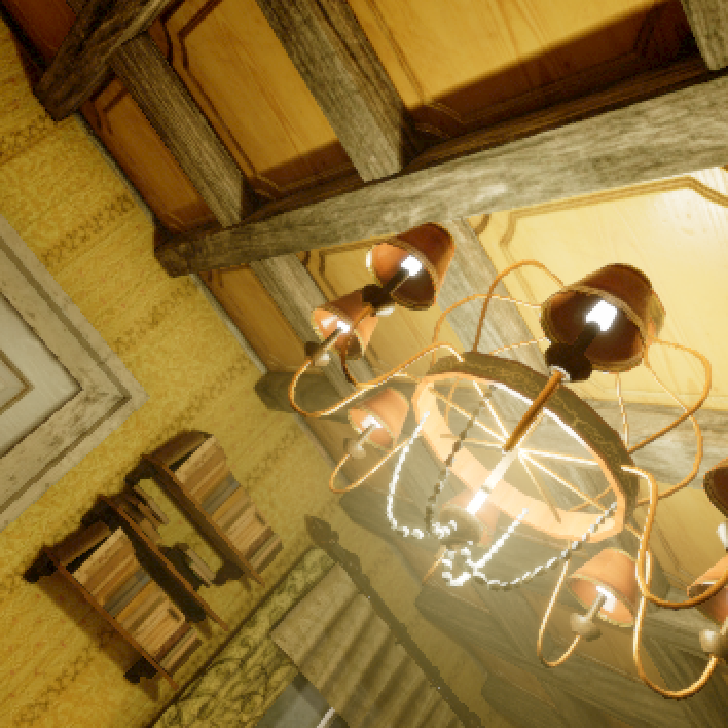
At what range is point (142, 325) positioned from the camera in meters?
2.95

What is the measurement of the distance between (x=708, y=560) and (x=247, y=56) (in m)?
2.01

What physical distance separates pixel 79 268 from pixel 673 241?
2328mm

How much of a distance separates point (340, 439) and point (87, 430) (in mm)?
1230

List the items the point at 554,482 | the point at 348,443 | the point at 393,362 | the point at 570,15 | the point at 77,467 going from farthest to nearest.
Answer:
the point at 77,467 > the point at 393,362 > the point at 554,482 > the point at 348,443 > the point at 570,15

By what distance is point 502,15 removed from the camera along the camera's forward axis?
4.21 ft

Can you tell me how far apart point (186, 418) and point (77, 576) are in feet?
2.73

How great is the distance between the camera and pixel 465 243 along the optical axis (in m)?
1.74

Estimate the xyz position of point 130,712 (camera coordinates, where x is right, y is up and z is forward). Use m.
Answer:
(-1.06, -1.56, 3.01)

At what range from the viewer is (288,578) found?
10.9 feet

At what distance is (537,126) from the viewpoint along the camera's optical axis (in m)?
1.29

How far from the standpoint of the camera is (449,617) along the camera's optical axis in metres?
3.83

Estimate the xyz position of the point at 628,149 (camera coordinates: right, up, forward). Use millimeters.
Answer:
(462, 385, 1193)

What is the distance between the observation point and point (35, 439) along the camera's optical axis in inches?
106

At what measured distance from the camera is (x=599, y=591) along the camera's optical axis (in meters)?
1.61

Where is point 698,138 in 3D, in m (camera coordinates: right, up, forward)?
(0.54, 0.37, 1.11)

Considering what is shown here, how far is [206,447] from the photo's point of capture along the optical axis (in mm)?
2927

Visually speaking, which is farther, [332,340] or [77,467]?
[77,467]

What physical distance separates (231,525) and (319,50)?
7.16 ft

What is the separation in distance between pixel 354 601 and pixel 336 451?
762 mm

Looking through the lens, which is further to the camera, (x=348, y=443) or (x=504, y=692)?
(x=504, y=692)

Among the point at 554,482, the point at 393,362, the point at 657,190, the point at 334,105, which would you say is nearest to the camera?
the point at 657,190

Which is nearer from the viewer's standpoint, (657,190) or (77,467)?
(657,190)
